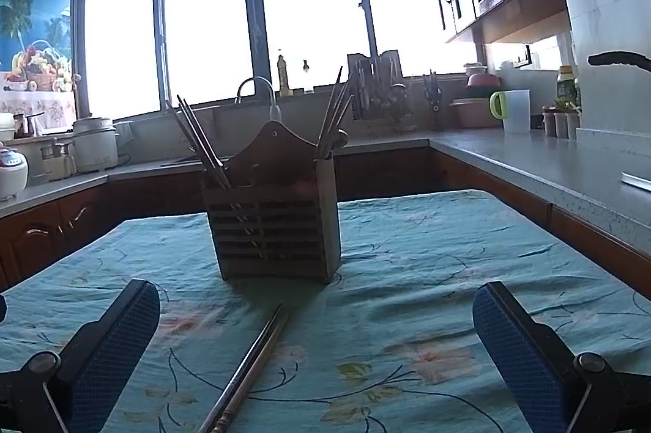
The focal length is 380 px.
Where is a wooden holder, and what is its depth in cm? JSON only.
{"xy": [276, 221], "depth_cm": 41.9}
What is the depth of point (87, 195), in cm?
142.2
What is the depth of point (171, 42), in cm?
222.3
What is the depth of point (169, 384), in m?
0.244
